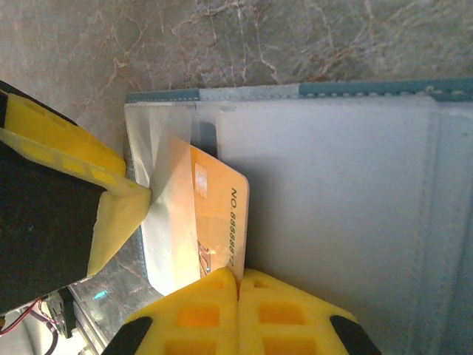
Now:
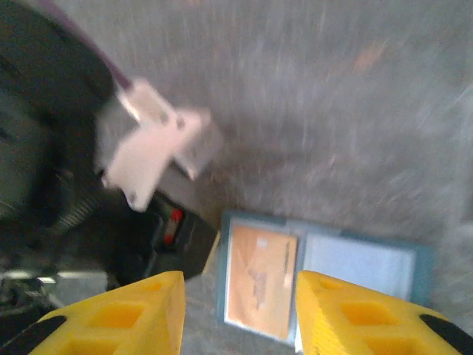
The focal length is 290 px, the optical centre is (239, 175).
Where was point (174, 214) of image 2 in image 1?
moved
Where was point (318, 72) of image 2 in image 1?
out of view
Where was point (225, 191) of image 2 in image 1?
[131, 88]
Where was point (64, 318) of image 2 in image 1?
on the gripper
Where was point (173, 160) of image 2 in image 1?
moved
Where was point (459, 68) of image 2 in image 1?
out of view
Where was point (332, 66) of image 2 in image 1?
out of view
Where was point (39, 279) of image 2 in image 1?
moved
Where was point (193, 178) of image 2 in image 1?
[100, 78]
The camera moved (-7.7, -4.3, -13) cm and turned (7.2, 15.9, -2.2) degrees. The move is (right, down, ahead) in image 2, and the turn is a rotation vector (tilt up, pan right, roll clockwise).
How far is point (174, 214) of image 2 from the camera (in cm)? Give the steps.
Match in image 1: it moved, so can't triangulate
Estimated depth ≈ 17.5 cm
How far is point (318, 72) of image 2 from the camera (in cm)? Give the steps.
Match in image 1: out of view, so can't triangulate
Estimated depth ≈ 21.2 cm
